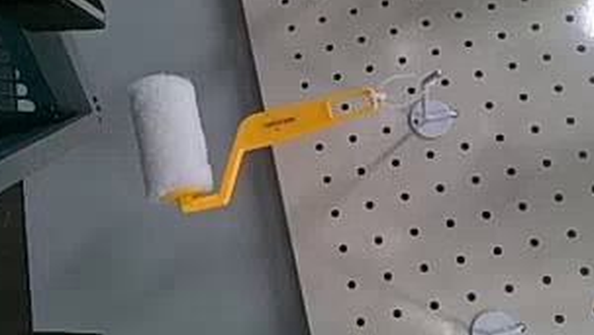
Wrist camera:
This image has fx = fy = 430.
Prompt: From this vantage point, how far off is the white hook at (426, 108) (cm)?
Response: 35.2 cm

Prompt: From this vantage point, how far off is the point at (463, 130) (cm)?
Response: 34.5 cm

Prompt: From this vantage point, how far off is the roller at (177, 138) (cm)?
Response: 26.7 cm

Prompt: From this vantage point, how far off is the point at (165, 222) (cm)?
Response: 39.8 cm

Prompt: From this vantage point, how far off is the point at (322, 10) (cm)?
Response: 38.9 cm

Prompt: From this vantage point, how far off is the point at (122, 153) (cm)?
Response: 42.0 cm

